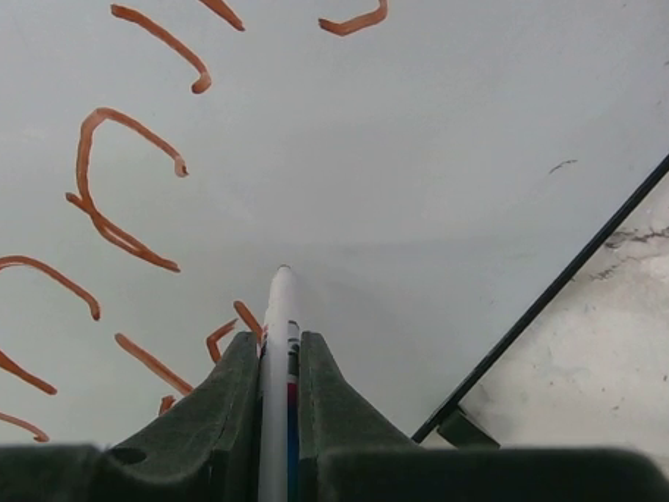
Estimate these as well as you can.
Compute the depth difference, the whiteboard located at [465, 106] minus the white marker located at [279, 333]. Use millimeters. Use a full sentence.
Relative to the white marker located at [279, 333], the whiteboard located at [465, 106] is further back by 66 millimetres.

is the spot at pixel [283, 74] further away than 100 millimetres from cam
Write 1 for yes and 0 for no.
1

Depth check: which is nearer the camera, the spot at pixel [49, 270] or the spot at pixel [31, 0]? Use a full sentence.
Of the spot at pixel [49, 270] and the spot at pixel [31, 0], the camera is closer to the spot at pixel [31, 0].

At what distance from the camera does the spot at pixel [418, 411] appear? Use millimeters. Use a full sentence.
The range from the camera to the spot at pixel [418, 411] is 256 millimetres.

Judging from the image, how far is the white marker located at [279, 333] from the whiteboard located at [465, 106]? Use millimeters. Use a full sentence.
The distance from the white marker located at [279, 333] to the whiteboard located at [465, 106] is 114 millimetres.

